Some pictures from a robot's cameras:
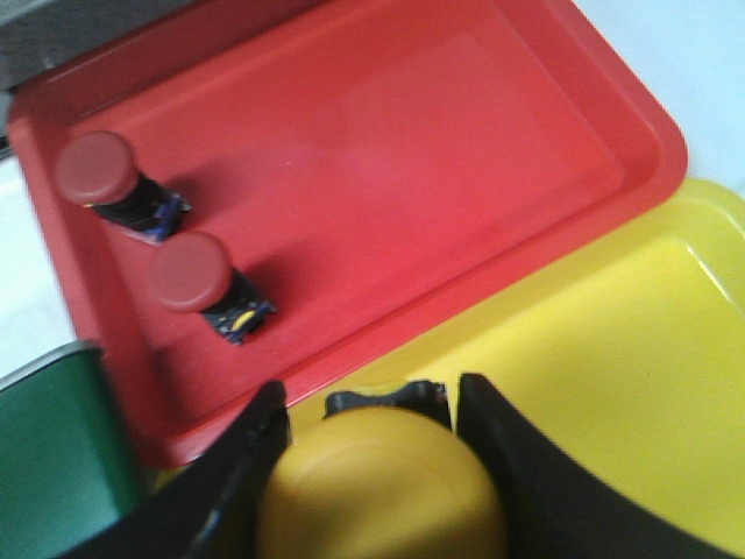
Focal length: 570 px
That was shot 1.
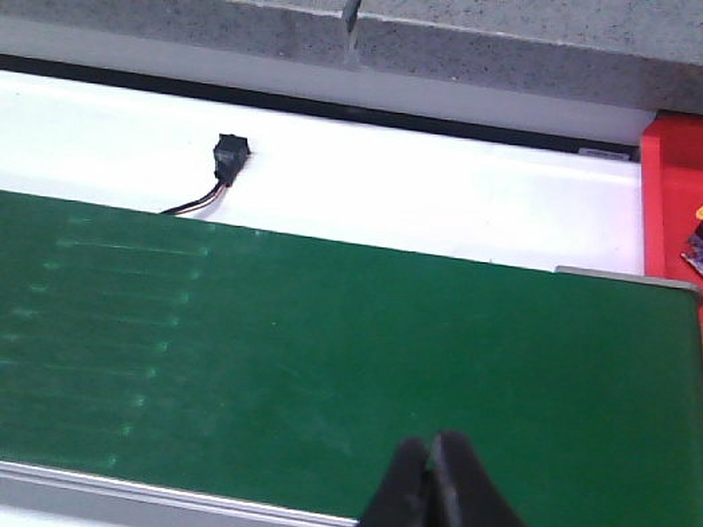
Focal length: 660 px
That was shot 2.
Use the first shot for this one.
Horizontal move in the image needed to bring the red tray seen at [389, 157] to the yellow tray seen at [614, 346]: right.
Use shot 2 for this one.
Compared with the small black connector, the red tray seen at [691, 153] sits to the right in the photo.
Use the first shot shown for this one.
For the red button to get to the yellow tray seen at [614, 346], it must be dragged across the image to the right.
